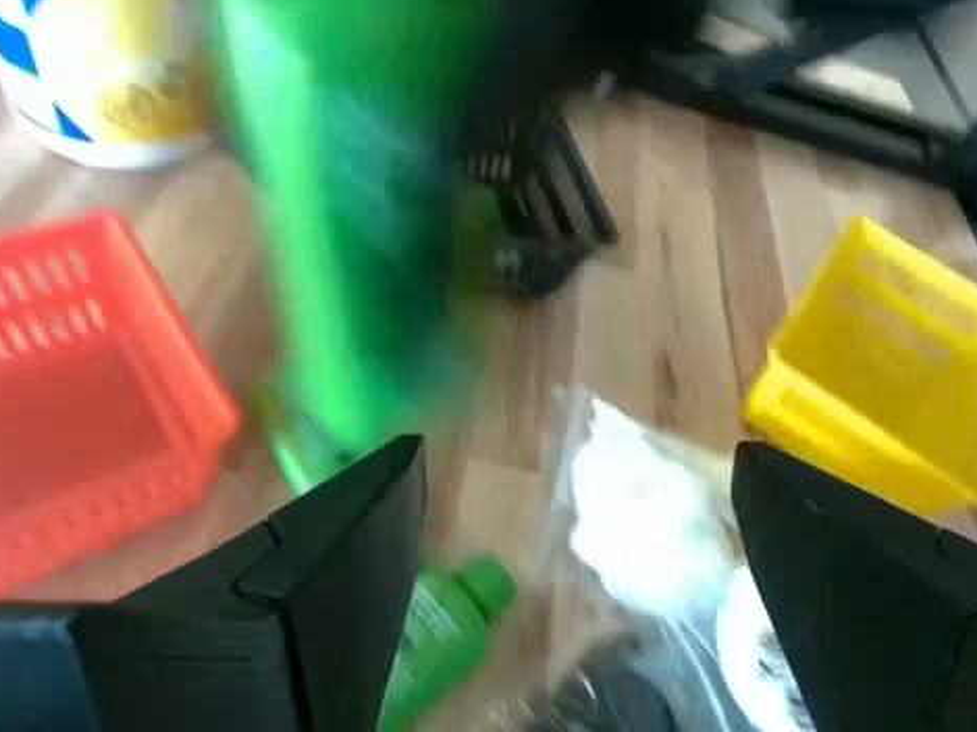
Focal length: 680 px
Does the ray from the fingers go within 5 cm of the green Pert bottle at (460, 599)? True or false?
false
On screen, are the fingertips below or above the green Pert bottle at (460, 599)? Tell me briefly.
In the picture, the fingertips are above the green Pert bottle at (460, 599).
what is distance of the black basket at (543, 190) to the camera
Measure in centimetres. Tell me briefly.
Somewhere near 38.0 cm.
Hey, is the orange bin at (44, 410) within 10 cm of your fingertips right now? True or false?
false
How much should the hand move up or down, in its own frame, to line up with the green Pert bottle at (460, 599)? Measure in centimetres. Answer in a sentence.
It's 10.3 cm down.
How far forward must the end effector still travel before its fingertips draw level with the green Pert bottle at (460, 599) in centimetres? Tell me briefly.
About 9.7 cm, forward only.
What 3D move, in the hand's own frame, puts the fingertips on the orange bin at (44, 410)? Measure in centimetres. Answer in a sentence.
Go 19.9 cm left, 5.2 cm down and 14.3 cm forward.
